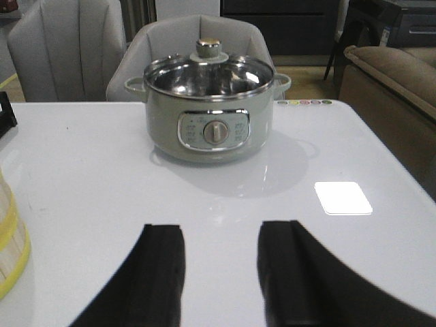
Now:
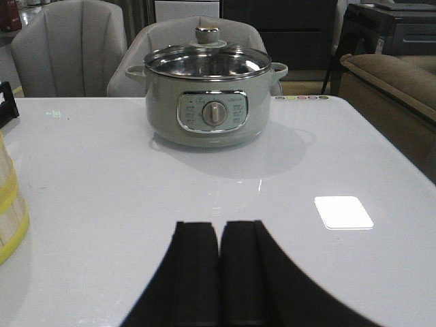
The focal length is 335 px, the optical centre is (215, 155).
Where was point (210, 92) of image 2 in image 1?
[211, 112]
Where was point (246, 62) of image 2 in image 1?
[249, 75]
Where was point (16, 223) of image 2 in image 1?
[17, 256]
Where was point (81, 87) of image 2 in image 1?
[80, 82]
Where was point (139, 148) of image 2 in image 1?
[139, 162]
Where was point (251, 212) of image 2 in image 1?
[253, 240]
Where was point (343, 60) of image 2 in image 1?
[346, 52]
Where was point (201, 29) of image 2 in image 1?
[202, 43]
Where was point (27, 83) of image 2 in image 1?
[25, 77]
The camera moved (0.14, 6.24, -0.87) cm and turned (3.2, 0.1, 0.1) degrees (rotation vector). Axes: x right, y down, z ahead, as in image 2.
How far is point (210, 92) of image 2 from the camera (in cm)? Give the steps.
Match in image 1: (211, 112)
Lens distortion: small
With the camera's turn undone = (211, 112) rotated by (-3.2, -0.1, -0.1) degrees = (210, 131)
Disparity in y = 131 - 92 = 39 px
Pixels from centre = 131 - 155 = -24 px
Depth = (focal length × move down - pixels from centre × move ahead) / disparity = (335 × 6.24 - (-24) × (-0.87)) / 39 = (2090.4 - 20.88) / 39 = 2069.52 / 39 = 53.1 cm
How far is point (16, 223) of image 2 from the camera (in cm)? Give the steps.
Match in image 1: (17, 256)
Lens distortion: small
With the camera's turn undone = (17, 256) rotated by (-3.2, -0.1, -0.1) degrees = (13, 277)
Disparity in y = 277 - 223 = 54 px
Pixels from centre = 277 - 155 = 122 px
Depth = (focal length × move down - pixels from centre × move ahead) / disparity = (335 × 6.24 - 122 × (-0.87)) / 54 = (2090.4 - (-106.14)) / 54 = 2196.54 / 54 = 40.7 cm
